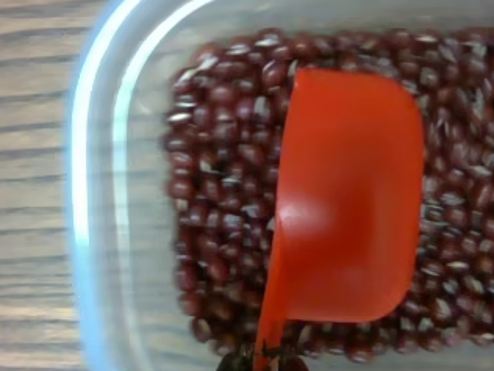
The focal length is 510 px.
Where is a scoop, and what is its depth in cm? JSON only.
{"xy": [350, 158], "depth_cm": 10.3}
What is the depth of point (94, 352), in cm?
17.8
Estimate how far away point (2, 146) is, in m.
0.17
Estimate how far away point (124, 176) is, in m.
0.17
